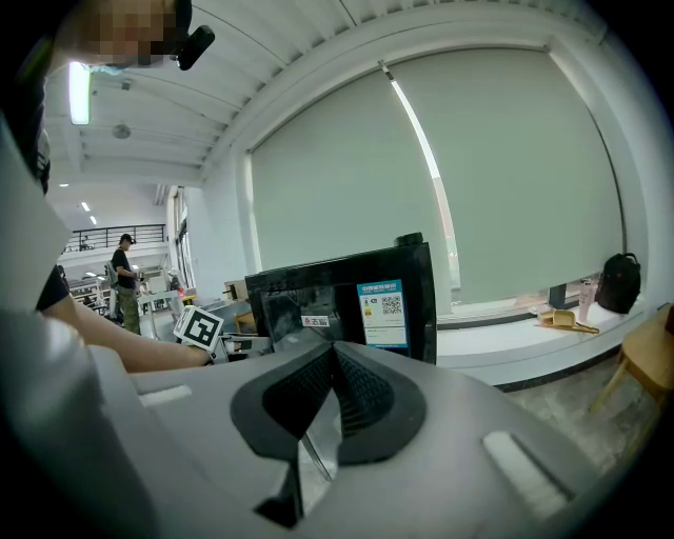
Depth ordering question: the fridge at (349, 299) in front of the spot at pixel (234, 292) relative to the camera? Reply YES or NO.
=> YES
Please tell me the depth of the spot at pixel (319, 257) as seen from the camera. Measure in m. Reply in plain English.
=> The camera sees the spot at pixel (319, 257) at a depth of 1.314 m.
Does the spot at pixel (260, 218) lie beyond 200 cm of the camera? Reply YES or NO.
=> NO
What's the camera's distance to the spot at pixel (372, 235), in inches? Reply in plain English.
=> In camera coordinates, the spot at pixel (372, 235) has a depth of 43.1 in.
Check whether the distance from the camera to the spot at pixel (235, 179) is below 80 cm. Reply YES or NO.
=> NO
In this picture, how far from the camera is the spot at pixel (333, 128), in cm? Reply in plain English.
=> The camera is separated from the spot at pixel (333, 128) by 109.8 cm.
